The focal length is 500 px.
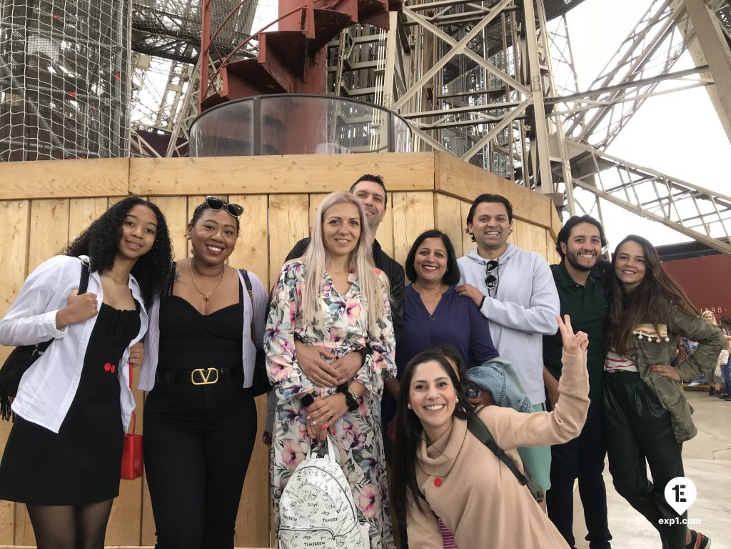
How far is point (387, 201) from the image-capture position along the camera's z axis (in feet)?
10.7

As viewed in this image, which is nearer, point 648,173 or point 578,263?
point 578,263

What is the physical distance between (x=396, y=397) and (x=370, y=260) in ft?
2.13

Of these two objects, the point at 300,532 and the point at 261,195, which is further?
the point at 261,195

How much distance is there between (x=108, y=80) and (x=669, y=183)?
14.9 meters

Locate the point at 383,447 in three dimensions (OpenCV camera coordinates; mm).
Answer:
(85, 807, 2357)

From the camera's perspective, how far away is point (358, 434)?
2045mm

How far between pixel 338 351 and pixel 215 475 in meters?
0.71

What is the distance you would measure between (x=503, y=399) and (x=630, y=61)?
16072mm

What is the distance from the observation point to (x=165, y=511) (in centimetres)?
192

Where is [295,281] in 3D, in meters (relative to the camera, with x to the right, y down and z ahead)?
(-0.30, 0.03, 2.14)

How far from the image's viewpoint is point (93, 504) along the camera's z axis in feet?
6.22

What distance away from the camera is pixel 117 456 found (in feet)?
6.44

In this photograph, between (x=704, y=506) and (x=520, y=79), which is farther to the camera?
(x=520, y=79)

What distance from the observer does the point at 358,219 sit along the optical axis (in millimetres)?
2221

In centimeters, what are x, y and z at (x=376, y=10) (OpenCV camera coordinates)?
(12, -294, 562)

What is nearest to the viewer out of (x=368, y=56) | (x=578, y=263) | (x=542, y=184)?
(x=578, y=263)

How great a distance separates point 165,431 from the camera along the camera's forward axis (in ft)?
6.54

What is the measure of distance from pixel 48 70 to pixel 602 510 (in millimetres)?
7254

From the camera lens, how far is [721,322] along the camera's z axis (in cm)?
1169

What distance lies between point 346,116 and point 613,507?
3.71 meters

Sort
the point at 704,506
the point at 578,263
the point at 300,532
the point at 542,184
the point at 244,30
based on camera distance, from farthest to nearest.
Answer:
1. the point at 244,30
2. the point at 542,184
3. the point at 704,506
4. the point at 578,263
5. the point at 300,532

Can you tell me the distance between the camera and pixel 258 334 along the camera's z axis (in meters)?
2.29
